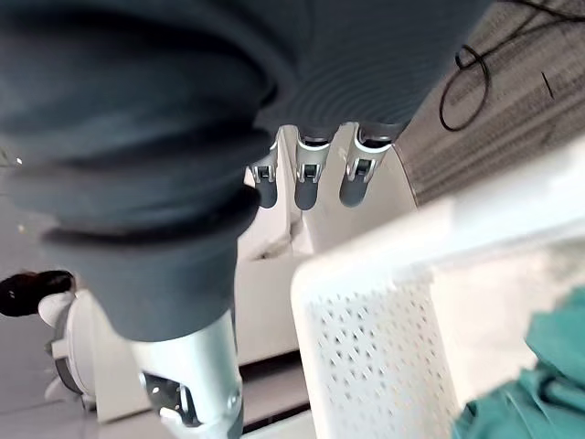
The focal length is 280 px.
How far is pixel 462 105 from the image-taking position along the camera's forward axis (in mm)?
635

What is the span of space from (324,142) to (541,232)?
0.103m

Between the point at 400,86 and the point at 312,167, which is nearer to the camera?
the point at 400,86

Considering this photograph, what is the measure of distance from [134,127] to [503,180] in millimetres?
124

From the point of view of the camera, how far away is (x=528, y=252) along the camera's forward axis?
16.7 centimetres

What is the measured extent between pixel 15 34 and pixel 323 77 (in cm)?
5.3

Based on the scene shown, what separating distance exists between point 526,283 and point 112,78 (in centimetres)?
22.7

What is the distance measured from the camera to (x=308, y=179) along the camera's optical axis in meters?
0.172

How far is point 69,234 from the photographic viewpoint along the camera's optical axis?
51 millimetres

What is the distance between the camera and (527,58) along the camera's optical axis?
1.700 feet

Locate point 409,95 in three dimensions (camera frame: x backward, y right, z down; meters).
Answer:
(-0.077, 0.035, -0.038)

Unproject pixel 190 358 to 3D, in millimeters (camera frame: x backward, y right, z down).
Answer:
(-64, -22, 30)

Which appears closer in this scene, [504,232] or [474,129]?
[504,232]

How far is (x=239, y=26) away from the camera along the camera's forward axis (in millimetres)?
47

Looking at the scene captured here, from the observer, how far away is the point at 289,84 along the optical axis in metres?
0.060

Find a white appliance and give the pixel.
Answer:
[275, 303]

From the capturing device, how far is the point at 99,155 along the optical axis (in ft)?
0.151

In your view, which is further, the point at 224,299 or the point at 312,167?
the point at 312,167
